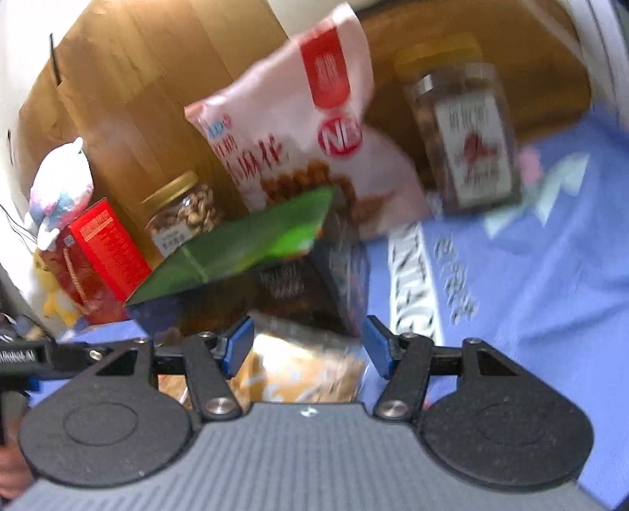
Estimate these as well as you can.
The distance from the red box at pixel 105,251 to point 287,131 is 0.357 meters.
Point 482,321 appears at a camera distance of 0.153 meters.
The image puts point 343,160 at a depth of 0.263 meters.
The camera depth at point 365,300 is 0.228 meters.
